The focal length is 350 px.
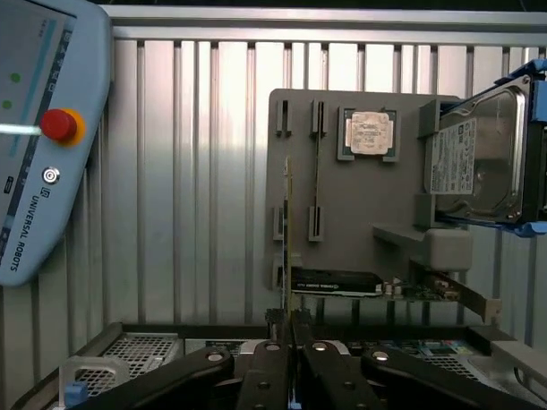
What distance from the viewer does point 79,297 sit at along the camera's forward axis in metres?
0.385

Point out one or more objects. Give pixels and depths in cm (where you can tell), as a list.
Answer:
- ram [286, 234]
- teach pendant [41, 128]: 32.4 cm

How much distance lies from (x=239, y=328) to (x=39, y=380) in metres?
0.234

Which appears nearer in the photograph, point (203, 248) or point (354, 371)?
point (354, 371)

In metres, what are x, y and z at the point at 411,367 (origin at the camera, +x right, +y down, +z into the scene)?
(0.037, 0.044, 0.094)

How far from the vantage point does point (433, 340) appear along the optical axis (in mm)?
369

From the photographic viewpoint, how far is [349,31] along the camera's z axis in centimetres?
38.5

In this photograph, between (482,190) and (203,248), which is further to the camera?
(203,248)

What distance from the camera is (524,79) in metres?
0.238

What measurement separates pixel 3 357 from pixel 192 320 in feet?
0.707

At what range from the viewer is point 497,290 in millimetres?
394

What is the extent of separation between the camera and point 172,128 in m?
0.384

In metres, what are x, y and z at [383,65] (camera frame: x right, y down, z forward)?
(0.120, -0.152, 0.386)

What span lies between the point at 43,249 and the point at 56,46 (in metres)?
0.202

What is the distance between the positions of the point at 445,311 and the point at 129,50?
0.452 metres

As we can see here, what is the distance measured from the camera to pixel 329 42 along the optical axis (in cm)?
38.7

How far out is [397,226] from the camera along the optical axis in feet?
1.236

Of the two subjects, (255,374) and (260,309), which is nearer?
(255,374)
